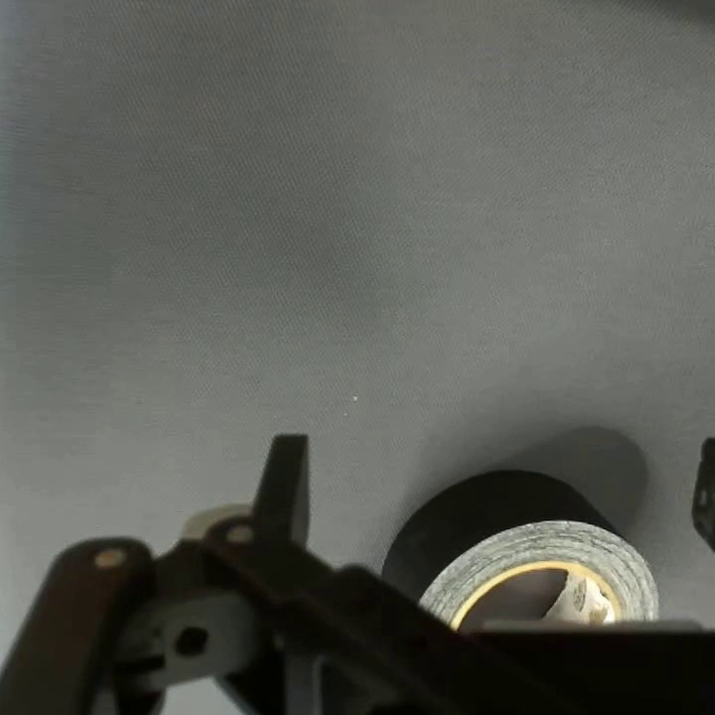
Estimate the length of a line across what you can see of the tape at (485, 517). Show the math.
True size ≈ 10.7 cm
Opposite edges: (387, 554), (626, 543)
Size in pixels = √((626 − 387)² + (554 − 543)²) = 239 px
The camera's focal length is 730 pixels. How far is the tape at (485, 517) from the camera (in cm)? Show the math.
Depth = focal length × true size / size in pixels = 730 × 10.7 / 239 = 32.7 cm
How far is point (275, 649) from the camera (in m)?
0.10
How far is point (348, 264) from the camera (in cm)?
29.9
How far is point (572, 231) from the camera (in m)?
0.31
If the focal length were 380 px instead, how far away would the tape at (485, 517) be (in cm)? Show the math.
Depth = focal length × true size / size in pixels = 380 × 10.7 / 239 = 17.0 cm
